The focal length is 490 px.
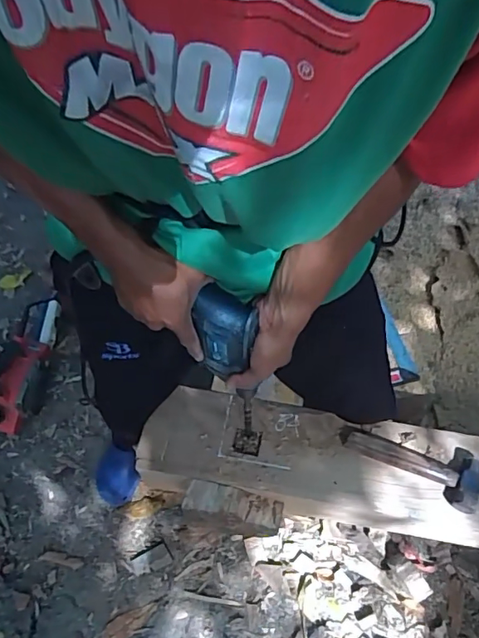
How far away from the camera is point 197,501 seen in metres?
0.767

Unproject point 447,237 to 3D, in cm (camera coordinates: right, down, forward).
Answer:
(61.6, -20.3, 152.9)

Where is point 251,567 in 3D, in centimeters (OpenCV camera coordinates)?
(2.9, 59.0, 103.1)

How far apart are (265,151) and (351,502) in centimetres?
63.4

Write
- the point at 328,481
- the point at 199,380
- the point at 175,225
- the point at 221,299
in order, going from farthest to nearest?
the point at 199,380, the point at 328,481, the point at 221,299, the point at 175,225

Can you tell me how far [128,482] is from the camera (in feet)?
3.718

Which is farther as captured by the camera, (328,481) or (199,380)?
(199,380)

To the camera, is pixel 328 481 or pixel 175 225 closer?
pixel 175 225

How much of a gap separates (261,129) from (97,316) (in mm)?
449

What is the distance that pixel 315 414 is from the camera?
33.54 inches

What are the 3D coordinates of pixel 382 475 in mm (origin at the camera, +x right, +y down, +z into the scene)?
(246, 275, 784)

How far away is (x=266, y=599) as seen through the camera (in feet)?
3.254

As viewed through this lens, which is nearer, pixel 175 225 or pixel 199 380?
pixel 175 225

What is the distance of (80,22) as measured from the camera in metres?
0.267

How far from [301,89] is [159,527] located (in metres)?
1.065

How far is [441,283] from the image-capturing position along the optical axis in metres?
1.432

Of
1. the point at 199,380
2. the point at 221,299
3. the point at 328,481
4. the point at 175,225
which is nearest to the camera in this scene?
the point at 175,225

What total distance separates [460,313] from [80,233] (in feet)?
3.924

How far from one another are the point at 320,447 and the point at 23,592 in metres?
0.802

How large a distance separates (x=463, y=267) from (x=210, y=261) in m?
1.170

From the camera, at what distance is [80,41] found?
27.6 centimetres

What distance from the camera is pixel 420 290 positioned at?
1446 millimetres

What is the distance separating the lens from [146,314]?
1.720 feet
